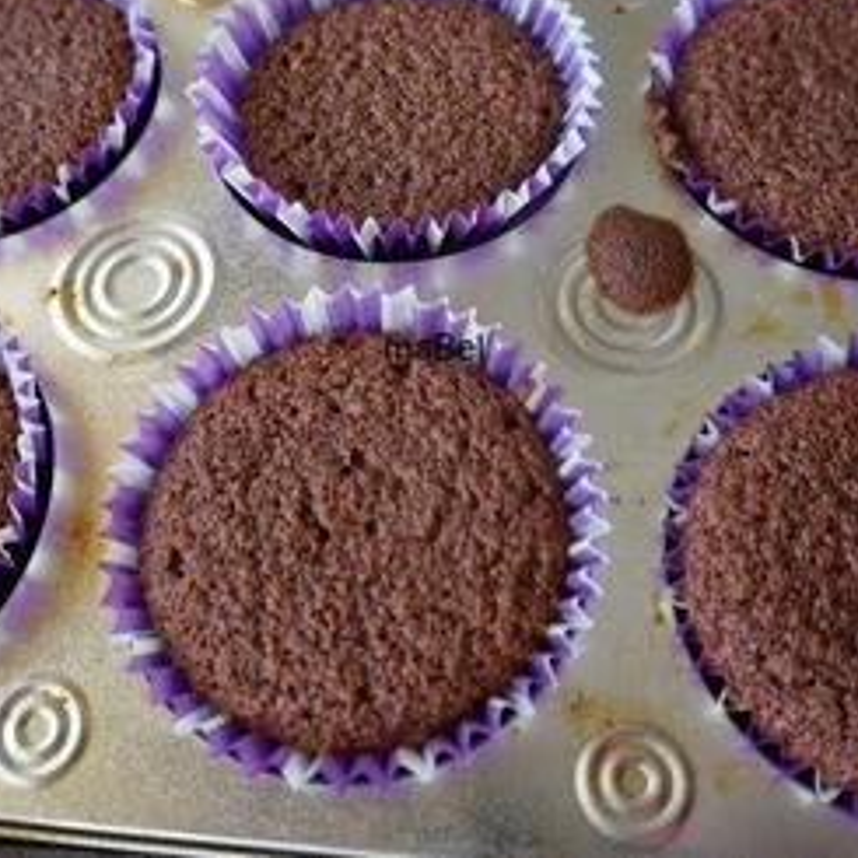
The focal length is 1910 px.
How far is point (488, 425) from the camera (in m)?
0.263
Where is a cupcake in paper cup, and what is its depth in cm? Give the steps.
Location: (355, 541)
Endpoints: (176, 730), (527, 362)
Size in pixels = sqrt((527 - 176)^2 + (730 - 362)^2) = 509 px
Real size ≈ 6.9 cm
Depth = focal length * real size / size in pixels = 1910 * 6.9 / 509 = 25.9 cm
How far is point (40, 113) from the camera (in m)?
0.296
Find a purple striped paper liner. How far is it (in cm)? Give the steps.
Location: (281, 337)
Endpoints: (232, 758), (464, 313)
Size in pixels = sqrt((464 - 232)^2 + (758 - 313)^2) = 502 px
Real size ≈ 6.9 cm
Depth = focal length * real size / size in pixels = 1910 * 6.9 / 502 = 26.3 cm
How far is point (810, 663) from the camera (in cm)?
24.5
